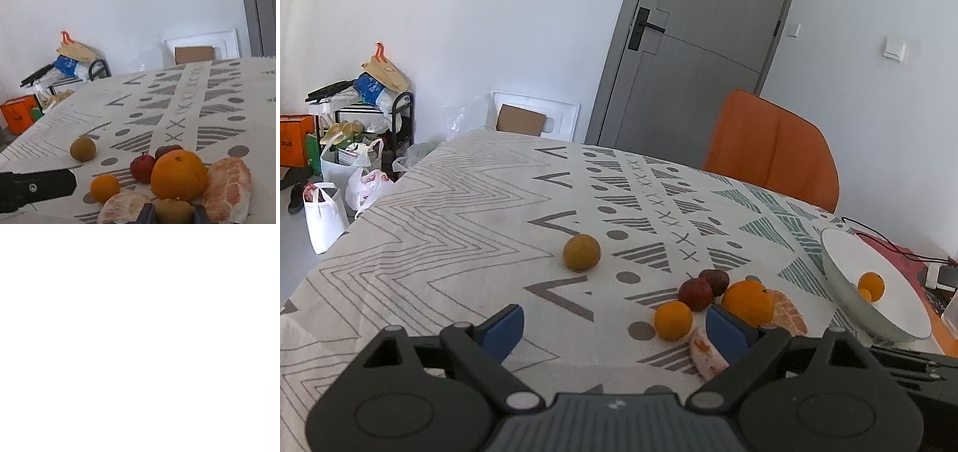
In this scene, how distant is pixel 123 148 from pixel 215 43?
4.740ft

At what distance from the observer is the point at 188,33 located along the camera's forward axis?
1618 millimetres

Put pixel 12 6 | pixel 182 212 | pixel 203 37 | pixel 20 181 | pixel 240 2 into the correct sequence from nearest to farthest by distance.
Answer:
pixel 182 212 → pixel 20 181 → pixel 240 2 → pixel 203 37 → pixel 12 6

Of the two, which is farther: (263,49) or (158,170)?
(263,49)

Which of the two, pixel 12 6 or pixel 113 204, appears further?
pixel 12 6

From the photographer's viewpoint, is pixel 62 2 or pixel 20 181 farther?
pixel 62 2

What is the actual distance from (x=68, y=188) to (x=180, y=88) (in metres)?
0.248

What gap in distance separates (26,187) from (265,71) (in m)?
0.335

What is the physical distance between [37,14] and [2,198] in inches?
83.01

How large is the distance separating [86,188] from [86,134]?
112 millimetres

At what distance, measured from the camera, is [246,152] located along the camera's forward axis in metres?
0.212

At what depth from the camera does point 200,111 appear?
0.298 meters

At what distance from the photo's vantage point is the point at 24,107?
2.212m

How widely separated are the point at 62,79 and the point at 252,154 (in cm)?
175.7

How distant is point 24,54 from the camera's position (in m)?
2.166

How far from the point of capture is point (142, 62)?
5.363 feet

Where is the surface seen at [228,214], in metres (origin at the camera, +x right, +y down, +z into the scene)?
(0.054, 0.061, 0.149)

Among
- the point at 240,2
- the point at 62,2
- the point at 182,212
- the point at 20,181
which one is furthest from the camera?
the point at 62,2

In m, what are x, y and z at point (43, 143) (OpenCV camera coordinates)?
(-0.134, 0.041, 0.364)

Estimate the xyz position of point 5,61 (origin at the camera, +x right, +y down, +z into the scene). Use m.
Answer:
(-1.233, -0.492, 2.283)

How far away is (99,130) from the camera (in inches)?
13.23

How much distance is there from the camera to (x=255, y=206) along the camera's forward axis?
0.530ft

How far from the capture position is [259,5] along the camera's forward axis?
53.48 inches
